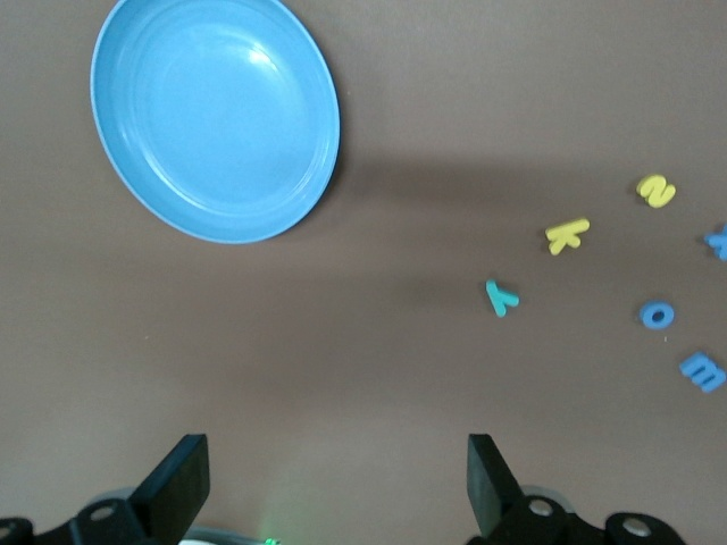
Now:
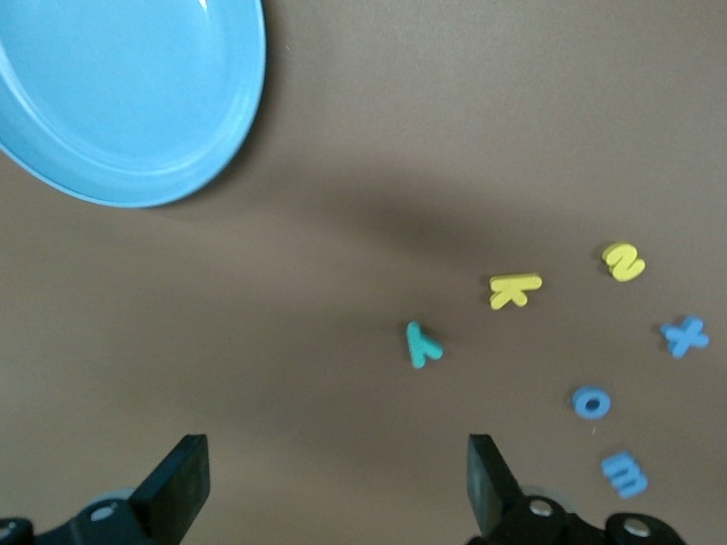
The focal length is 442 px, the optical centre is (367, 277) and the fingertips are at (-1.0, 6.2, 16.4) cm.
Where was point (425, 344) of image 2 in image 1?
[503, 295]
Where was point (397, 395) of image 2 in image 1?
[488, 343]
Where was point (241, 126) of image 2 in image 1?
[327, 160]
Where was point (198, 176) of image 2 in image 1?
[303, 205]
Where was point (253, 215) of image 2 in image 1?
[349, 225]
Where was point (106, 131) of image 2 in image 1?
[228, 188]
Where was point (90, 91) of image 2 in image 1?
[211, 162]
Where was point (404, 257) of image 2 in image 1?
[471, 229]
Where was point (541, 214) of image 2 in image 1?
[576, 168]
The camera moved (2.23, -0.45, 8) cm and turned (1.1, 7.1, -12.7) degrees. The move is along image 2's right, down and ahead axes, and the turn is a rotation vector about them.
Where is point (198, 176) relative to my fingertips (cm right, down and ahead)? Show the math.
Same point in image 1: (303, 205)
Lens distortion: small
Without the rotation = (303, 205) rotated by (-1.1, -7.1, 12.7) degrees = (264, 193)
Disparity in x = 264 − 198 = 66 px
Pixels from centre = 264 − 367 = -103 px
Depth = (focal length × move right − pixels from centre × move ahead) / disparity = (442 × 2.23 − (-103) × 8) / 66 = (985.66 − (-824)) / 66 = 1809.66 / 66 = 27.4 cm
Right of the camera = (x − centre x) × depth / focal length = (198 − 367) × 27.4 / 442 = -10.5 cm
Down from the camera = (y − centre y) × depth / focal length = (176 − 277) × 27.4 / 442 = -6.3 cm
From the fingertips = (right, down, depth) − fingertips = (-10.5, -6.3, 27.4) − (-1.0, 6.2, 16.4) = (-9.5, -12.5, 11.0) cm
Between the fingers? no
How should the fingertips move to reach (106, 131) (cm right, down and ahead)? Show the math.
Same point in image 1: (228, 188)
Lens distortion: small
Without the rotation = (228, 188) rotated by (-1.1, -7.1, 12.7) degrees = (190, 157)
Disparity in x = 190 − 106 = 84 px
Pixels from centre = 190 − 367 = -177 px
Depth = (focal length × move right − pixels from centre × move ahead) / disparity = (442 × 2.23 − (-177) × 8) / 84 = (985.66 − (-1416)) / 84 = 2401.66 / 84 = 28.6 cm
Right of the camera ≈ -17.1 cm
Down from the camera ≈ -9.6 cm
From the fingertips = (right, down, depth) − fingertips = (-17.1, -9.6, 28.6) − (-1.0, 6.2, 16.4) = (-16.1, -15.8, 12.2) cm
Between the fingers? no
